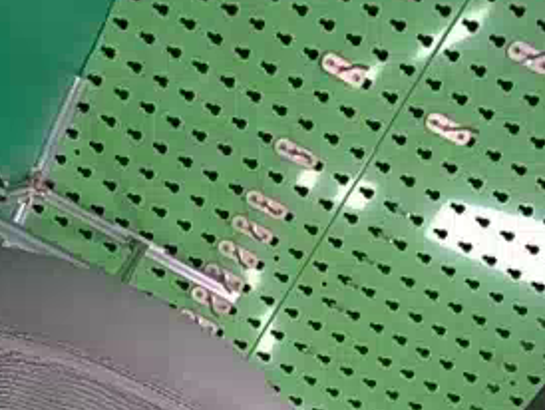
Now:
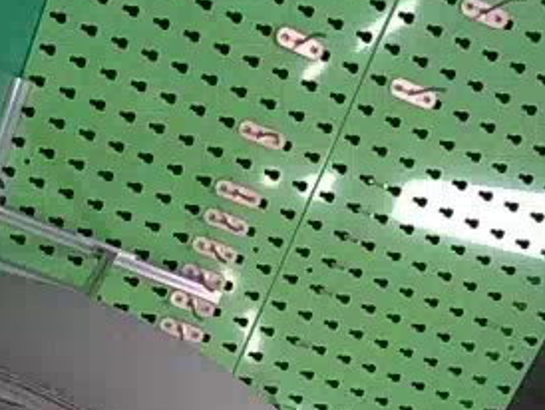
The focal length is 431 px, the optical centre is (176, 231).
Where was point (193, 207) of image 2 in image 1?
[223, 213]
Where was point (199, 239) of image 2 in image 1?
[225, 242]
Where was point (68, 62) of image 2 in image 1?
[125, 66]
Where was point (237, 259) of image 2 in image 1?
[258, 265]
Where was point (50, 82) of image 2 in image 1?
[106, 83]
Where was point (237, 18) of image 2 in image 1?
[287, 41]
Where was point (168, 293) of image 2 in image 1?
[189, 287]
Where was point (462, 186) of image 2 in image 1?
[485, 223]
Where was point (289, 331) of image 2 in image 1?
[298, 337]
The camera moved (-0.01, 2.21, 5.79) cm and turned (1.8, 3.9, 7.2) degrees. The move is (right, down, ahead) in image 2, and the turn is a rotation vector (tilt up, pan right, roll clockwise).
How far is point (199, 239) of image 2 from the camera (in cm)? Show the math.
Same point in image 1: (225, 242)
Lens distortion: small
With the camera's turn undone = (225, 242) rotated by (-1.8, -3.9, -7.2) degrees = (197, 251)
Shift in y = 251 − 239 = 12 px
Pixels from centre = 251 − 231 = 20 px
Depth = (focal length × move down − pixels from centre × move ahead) / shift = (431 × 2.21 − 20 × 5.79) / 12 = (952.51 − 115.8) / 12 = 836.71 / 12 = 69.7 cm
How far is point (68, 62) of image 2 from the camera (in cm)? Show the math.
Same point in image 1: (125, 66)
Lens distortion: small
With the camera's turn undone = (125, 66) rotated by (-1.8, -3.9, -7.2) degrees = (76, 89)
Shift in y = 89 − 62 = 27 px
Pixels from centre = 89 − 231 = -142 px
Depth = (focal length × move down − pixels from centre × move ahead) / shift = (431 × 2.21 − (-142) × 5.79) / 27 = (952.51 − (-822.18)) / 27 = 1774.69 / 27 = 65.7 cm
